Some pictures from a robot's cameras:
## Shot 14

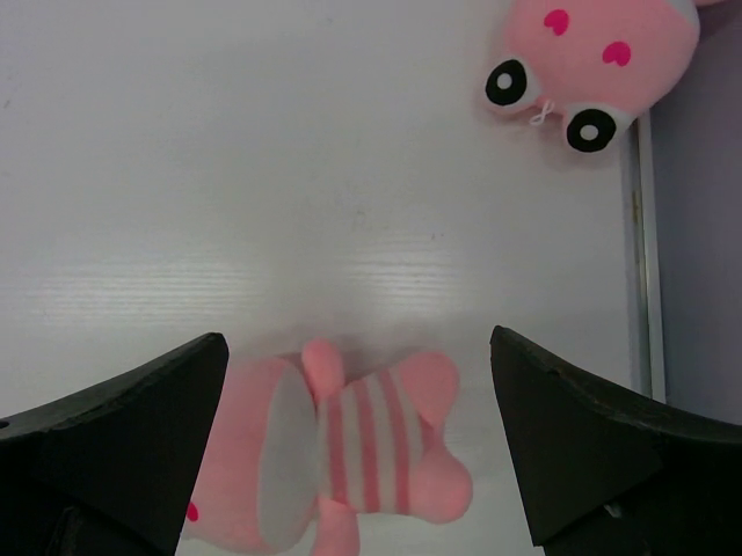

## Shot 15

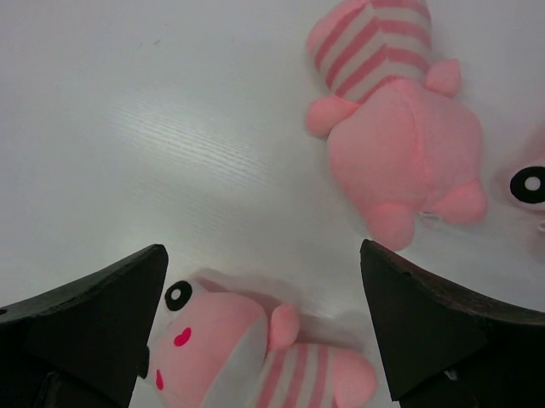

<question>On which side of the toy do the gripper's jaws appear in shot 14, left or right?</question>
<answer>left</answer>
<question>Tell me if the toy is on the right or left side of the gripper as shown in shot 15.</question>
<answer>right</answer>
